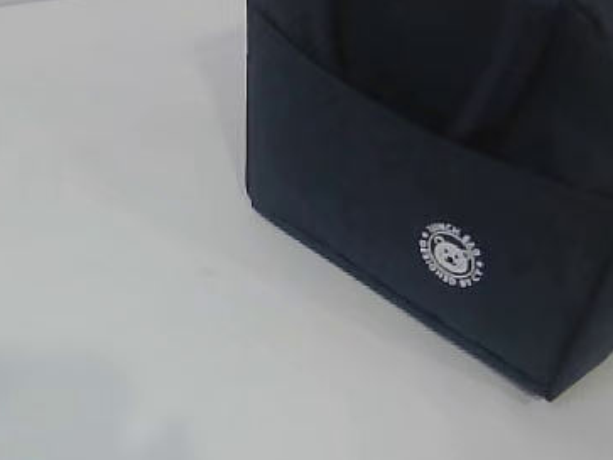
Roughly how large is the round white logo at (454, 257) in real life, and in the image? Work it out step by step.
True size ~ 3.3 cm
Edge pixels: (425, 228), (476, 279)
Apparent size = sqrt((476 - 425)**2 + (279 - 228)**2) = 72 px
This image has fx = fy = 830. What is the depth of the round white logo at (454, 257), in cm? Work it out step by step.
Distance from the camera = focal length * true size / apparent size = 830 * 3.3 / 72 = 38.0 cm
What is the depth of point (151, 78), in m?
0.562
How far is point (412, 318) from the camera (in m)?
0.435
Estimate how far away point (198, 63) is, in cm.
57.1
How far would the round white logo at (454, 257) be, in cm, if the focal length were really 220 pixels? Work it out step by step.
Distance from the camera = focal length * true size / apparent size = 220 * 3.3 / 72 = 10.1 cm
